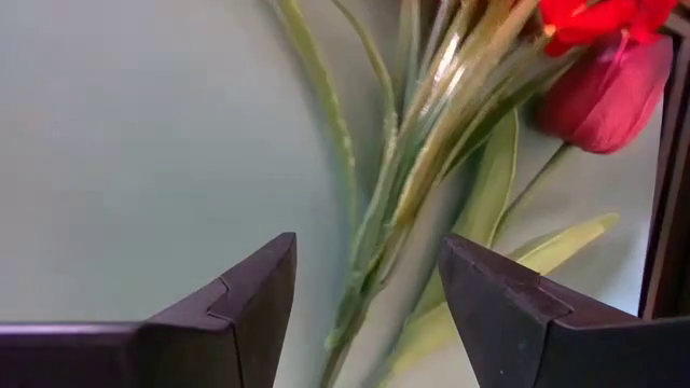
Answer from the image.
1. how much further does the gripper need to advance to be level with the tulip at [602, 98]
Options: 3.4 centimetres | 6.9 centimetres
3.4 centimetres
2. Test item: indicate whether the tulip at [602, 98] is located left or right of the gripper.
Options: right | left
right
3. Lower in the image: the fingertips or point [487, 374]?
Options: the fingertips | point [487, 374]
point [487, 374]
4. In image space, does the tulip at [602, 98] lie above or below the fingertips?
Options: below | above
above
